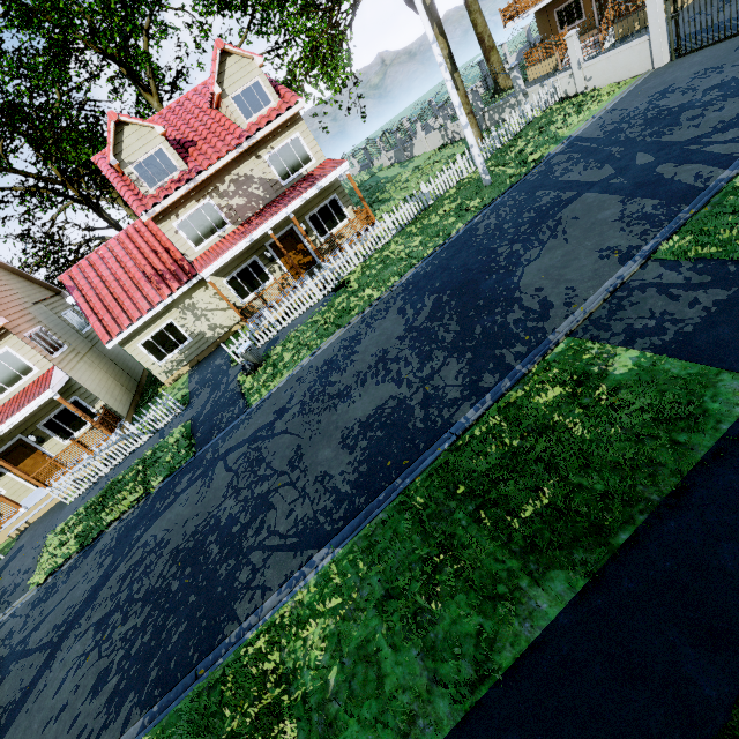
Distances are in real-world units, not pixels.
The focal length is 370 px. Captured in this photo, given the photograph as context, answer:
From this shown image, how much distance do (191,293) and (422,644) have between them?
1769 centimetres

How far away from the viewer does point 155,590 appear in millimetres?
7820

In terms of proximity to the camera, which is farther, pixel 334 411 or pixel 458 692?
pixel 334 411

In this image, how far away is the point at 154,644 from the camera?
22.0ft

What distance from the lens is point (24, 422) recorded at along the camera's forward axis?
15.8m

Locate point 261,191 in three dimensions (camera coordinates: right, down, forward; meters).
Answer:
(-4.94, -8.16, 16.91)

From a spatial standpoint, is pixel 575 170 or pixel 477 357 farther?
pixel 575 170

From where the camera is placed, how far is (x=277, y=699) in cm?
476

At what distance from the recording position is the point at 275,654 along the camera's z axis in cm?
519

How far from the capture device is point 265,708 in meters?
4.77

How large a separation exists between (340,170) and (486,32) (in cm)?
2254

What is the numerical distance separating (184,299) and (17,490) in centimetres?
1112

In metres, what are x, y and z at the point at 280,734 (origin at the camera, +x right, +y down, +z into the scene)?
(-1.07, 4.39, 4.43)

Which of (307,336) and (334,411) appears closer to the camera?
(334,411)

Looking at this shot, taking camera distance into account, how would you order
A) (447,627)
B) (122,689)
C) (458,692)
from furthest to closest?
(122,689), (447,627), (458,692)

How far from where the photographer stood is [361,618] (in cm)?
491

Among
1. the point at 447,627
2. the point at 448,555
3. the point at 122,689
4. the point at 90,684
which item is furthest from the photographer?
the point at 90,684

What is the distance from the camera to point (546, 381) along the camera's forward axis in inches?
244

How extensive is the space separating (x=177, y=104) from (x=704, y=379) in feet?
73.7

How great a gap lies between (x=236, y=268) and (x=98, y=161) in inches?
305

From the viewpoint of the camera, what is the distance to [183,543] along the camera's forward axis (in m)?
8.52

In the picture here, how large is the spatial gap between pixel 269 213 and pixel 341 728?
54.2 ft

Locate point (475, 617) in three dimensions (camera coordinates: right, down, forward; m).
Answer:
(1.20, 2.81, 4.20)
